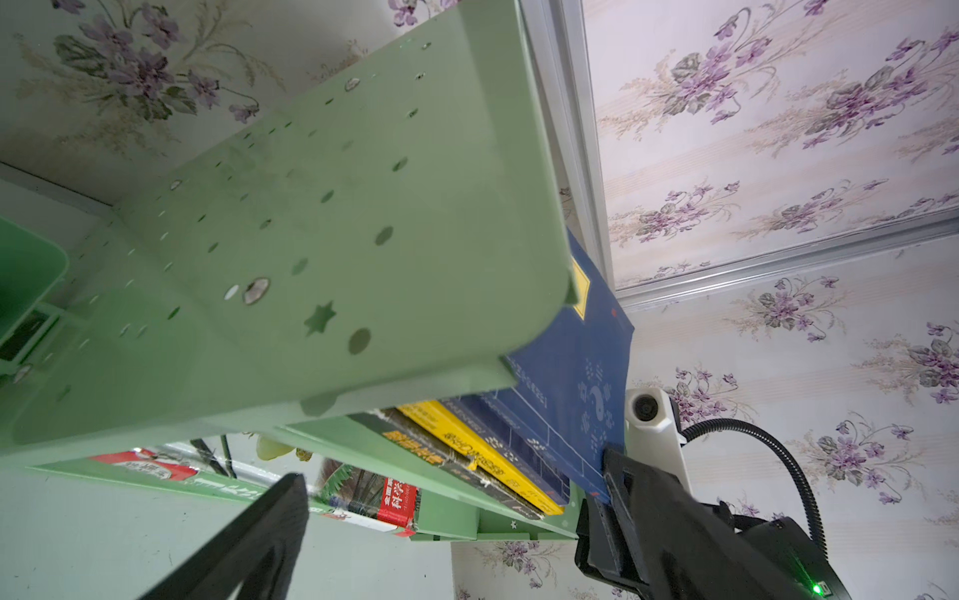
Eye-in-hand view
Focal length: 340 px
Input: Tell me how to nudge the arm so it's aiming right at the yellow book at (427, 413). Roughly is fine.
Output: Left by 16 millimeters; up by 0 millimeters
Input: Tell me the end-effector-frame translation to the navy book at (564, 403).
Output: Right by 50 millimeters; down by 45 millimeters; forward by 78 millimeters
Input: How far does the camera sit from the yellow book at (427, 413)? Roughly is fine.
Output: About 118 millimeters
